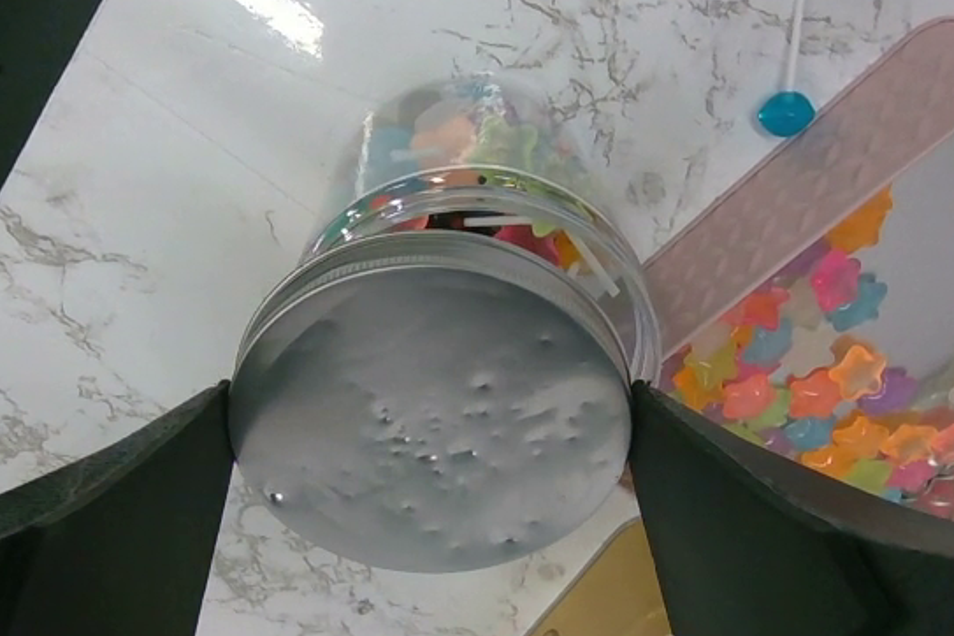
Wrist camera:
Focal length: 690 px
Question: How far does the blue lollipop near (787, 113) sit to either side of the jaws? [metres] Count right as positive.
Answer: 0.109

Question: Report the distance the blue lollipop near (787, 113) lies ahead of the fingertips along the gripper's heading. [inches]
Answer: 3.9

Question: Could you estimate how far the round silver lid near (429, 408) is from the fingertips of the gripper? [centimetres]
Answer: 1.0

